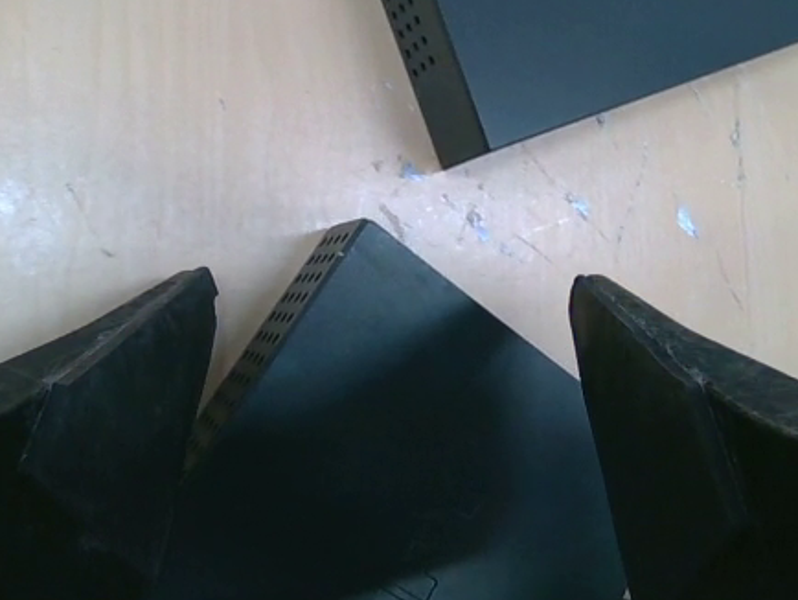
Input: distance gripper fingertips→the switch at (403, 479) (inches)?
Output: ~1.5 inches
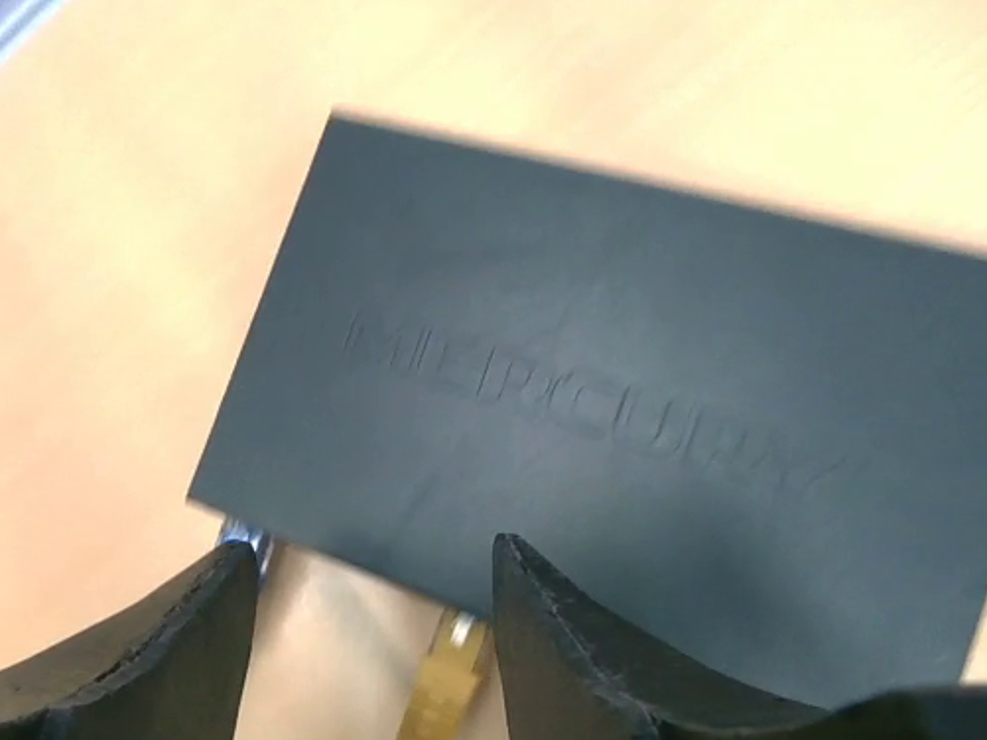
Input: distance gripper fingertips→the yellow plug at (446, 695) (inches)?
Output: ~1.6 inches
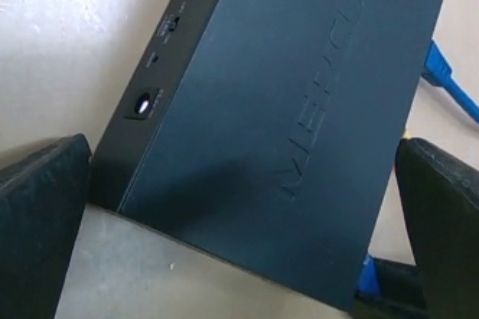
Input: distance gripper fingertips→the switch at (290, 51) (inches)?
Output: ~1.4 inches
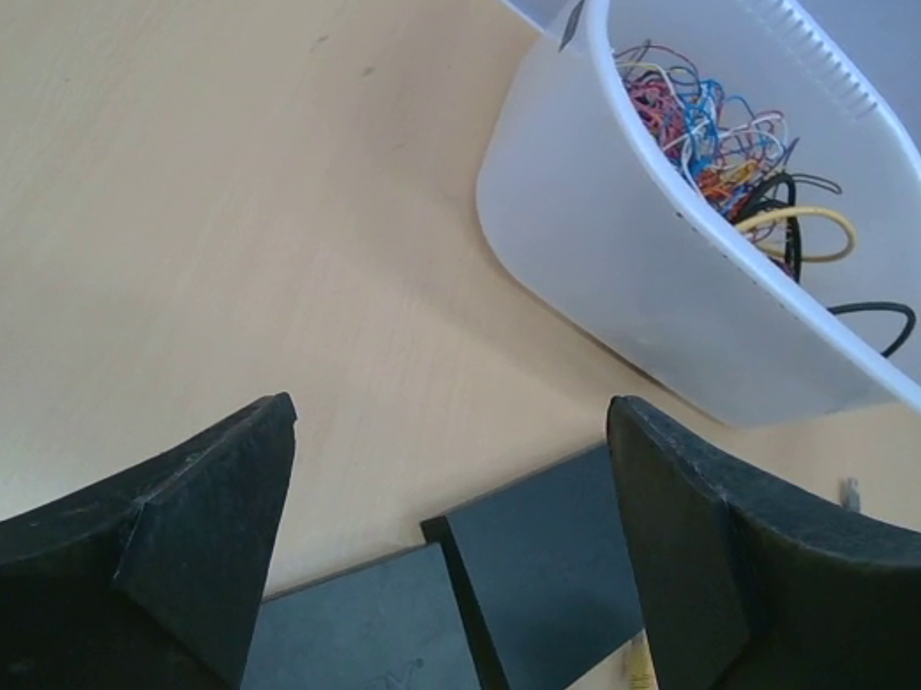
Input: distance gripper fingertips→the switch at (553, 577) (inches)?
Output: ~8.9 inches
